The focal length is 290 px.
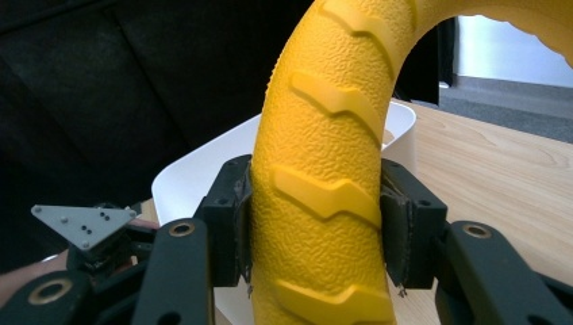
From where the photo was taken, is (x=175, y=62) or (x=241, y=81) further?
(x=241, y=81)

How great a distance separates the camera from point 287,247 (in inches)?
3.04

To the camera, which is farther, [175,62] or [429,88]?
[429,88]

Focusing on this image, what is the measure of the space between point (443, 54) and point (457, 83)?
0.686ft

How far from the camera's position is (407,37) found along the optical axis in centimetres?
8.8

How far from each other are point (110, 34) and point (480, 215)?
4.104 feet

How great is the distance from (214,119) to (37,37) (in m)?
0.674

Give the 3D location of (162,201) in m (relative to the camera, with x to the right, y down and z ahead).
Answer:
(-0.132, 0.041, 0.316)

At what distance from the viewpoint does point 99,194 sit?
1218 mm

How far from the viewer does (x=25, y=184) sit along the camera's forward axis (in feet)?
3.599

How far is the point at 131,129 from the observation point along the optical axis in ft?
3.931

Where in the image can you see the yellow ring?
(325, 168)

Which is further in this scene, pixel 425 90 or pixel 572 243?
pixel 425 90

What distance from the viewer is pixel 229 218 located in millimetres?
74

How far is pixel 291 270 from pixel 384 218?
0.100 feet

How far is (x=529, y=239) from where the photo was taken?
0.967ft

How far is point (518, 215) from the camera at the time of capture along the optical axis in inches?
12.50

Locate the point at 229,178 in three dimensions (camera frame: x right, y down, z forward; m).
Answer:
(-0.017, 0.004, 0.088)
